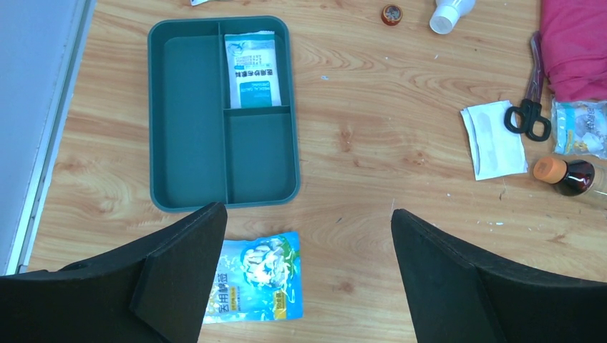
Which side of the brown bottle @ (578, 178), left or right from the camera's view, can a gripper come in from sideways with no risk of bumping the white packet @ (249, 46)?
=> right
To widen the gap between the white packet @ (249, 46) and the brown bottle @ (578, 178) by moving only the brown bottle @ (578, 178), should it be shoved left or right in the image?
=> right
